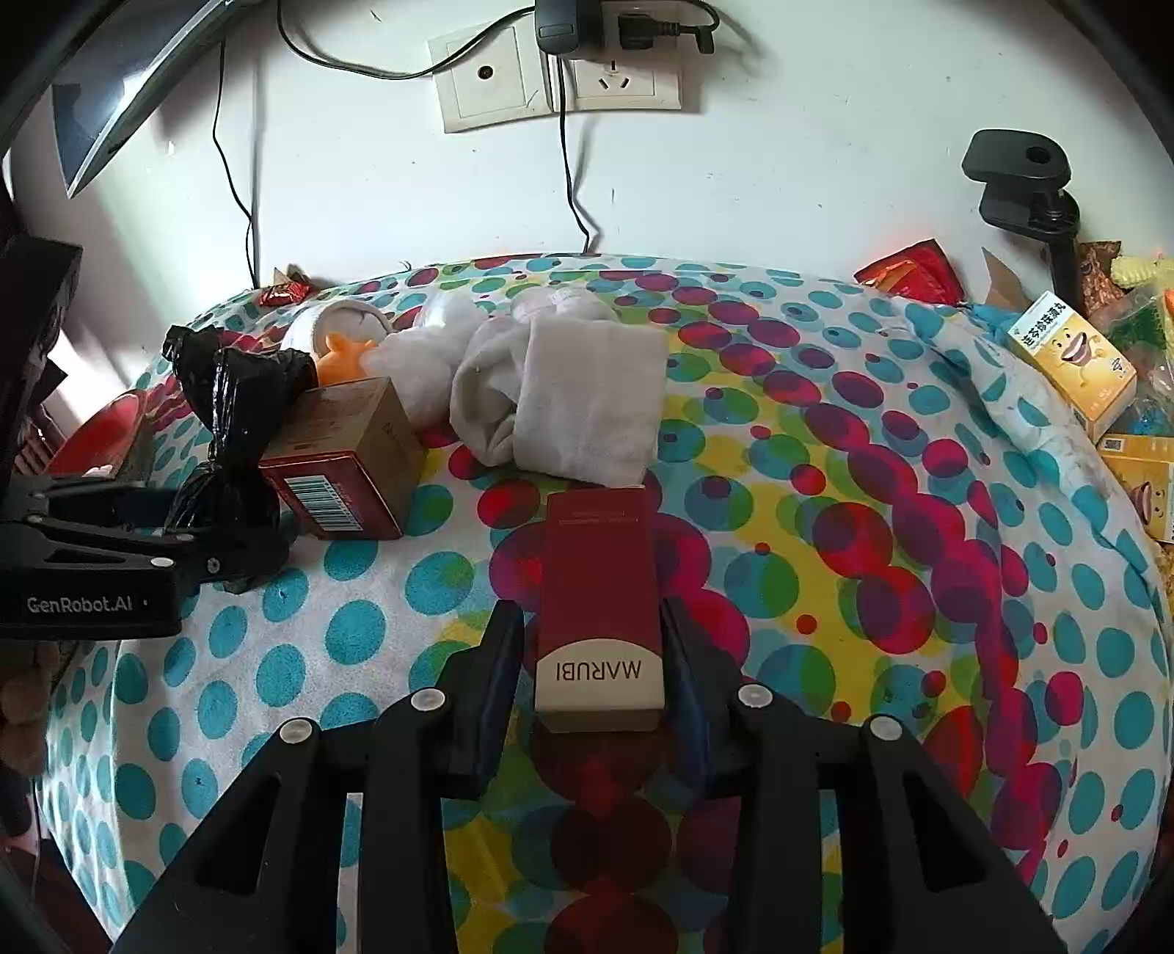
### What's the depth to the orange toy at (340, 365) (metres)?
0.165 m

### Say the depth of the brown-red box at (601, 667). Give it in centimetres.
9.5 cm

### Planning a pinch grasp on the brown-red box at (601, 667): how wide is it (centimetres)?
2.7 cm

